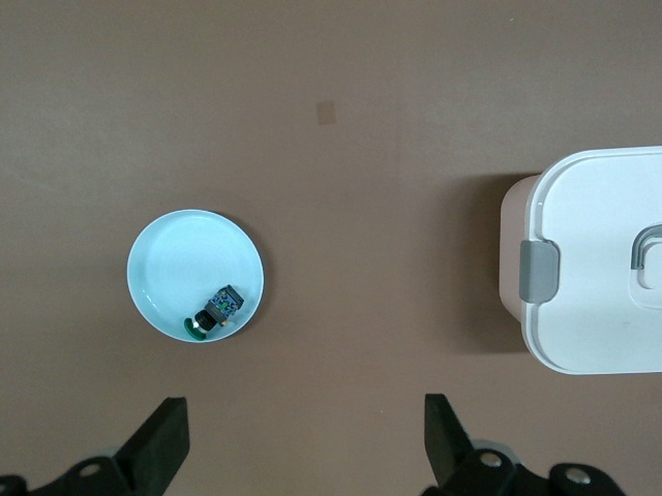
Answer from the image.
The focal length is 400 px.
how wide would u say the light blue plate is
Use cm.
18.7 centimeters
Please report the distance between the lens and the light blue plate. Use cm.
55.4 centimeters
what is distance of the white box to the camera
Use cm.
40.2 centimeters
